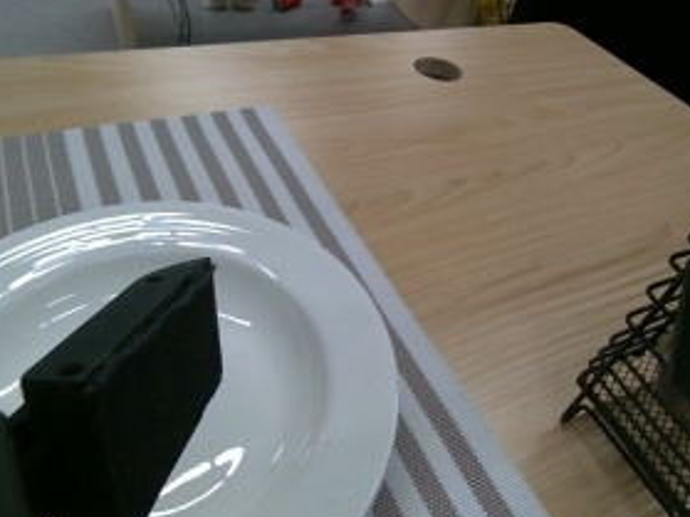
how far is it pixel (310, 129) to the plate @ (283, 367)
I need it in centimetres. 22.7 cm
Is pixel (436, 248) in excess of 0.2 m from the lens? yes
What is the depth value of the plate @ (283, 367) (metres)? 0.261 m
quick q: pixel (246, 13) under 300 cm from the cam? yes
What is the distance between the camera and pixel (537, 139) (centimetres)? 45.7 cm
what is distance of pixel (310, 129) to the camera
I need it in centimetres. 42.8 cm
